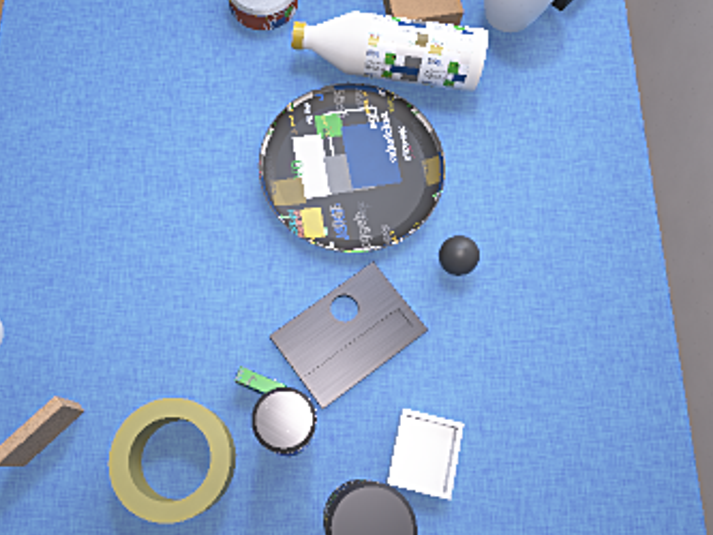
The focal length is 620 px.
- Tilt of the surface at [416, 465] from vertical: 90°
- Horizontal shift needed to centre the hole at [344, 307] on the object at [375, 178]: 16.3 cm
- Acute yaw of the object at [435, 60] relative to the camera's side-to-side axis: 8°
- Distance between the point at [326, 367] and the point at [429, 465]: 14.1 cm
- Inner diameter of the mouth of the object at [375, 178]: 20.5 cm
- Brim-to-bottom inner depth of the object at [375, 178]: 1.3 cm
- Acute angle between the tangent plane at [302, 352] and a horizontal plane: 0°
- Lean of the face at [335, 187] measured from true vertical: 90°
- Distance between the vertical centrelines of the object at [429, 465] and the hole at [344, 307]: 16.7 cm
